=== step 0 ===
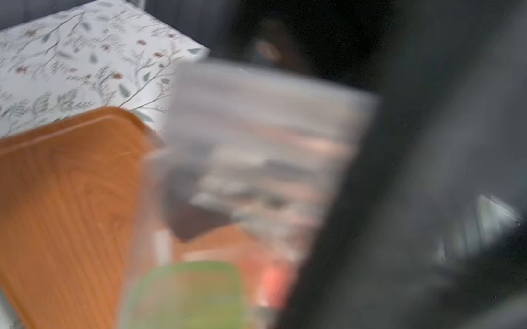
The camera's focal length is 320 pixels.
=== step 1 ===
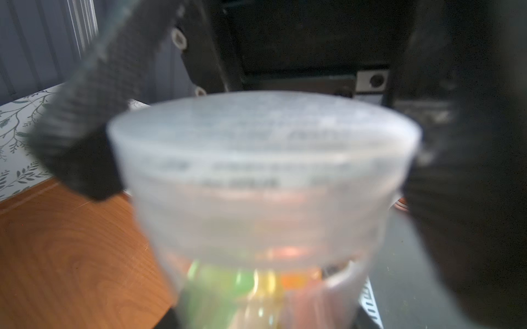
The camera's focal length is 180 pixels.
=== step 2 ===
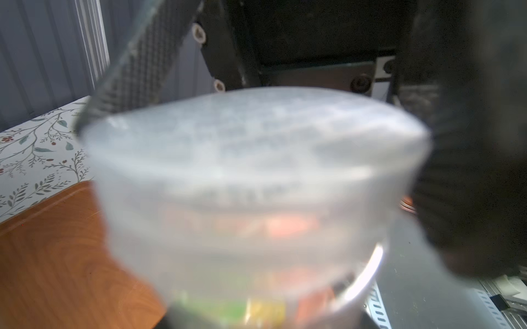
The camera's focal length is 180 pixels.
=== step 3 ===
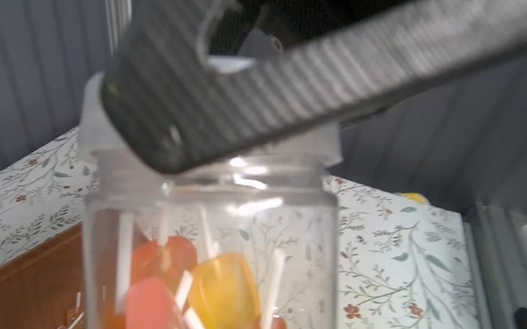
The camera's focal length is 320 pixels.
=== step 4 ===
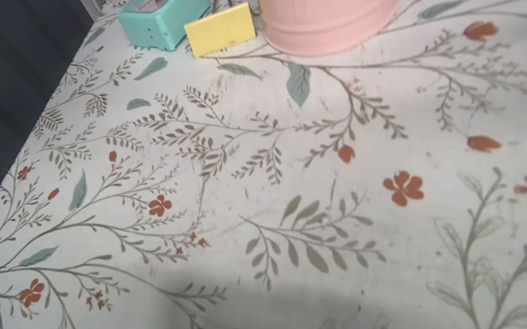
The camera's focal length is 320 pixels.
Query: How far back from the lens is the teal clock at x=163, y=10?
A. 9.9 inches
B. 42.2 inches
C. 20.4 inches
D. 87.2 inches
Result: A
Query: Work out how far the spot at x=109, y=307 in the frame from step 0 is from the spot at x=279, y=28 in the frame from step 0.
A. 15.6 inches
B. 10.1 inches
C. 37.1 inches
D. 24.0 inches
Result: B
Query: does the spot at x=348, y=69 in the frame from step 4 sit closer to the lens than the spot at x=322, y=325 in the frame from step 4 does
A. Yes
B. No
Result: B
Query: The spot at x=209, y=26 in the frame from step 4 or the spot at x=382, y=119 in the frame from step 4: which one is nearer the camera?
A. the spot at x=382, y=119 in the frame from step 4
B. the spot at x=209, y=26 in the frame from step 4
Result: A
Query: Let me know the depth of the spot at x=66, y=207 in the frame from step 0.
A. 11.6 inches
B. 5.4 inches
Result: A
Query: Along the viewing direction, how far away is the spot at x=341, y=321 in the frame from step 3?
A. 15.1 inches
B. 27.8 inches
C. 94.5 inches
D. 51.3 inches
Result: A
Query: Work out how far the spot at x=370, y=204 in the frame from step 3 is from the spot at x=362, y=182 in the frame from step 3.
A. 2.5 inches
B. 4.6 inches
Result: B
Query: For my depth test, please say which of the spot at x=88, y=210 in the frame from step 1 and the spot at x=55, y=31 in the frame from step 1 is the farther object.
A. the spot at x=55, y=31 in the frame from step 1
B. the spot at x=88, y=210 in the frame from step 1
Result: A
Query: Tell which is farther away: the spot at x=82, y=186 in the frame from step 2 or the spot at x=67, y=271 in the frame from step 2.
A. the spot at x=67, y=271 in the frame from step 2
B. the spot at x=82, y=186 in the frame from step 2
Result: B
